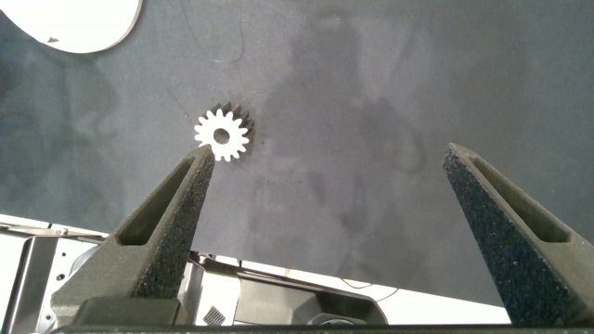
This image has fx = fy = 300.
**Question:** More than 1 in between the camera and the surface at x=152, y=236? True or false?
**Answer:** True

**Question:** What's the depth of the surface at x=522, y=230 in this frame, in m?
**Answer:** About 0.080 m

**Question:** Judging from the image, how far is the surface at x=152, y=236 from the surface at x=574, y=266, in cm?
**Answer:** About 10.3 cm

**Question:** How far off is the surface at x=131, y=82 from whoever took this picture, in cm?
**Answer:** About 29.2 cm

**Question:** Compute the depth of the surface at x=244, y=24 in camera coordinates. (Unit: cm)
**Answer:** About 26.5 cm

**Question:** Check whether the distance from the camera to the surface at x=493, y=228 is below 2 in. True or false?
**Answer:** False

